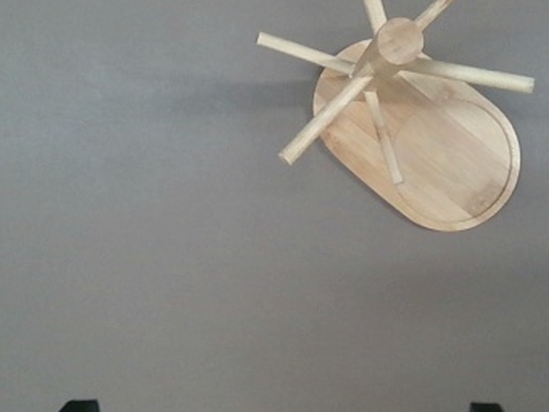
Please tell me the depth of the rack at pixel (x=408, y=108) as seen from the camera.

0.591m

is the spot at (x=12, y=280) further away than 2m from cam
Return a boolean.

false

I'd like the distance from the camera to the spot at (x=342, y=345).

0.628m

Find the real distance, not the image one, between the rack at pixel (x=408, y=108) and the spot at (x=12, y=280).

0.425m

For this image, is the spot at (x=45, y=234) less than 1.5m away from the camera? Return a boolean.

true

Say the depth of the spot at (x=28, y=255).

0.635m

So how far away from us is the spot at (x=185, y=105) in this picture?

0.612m

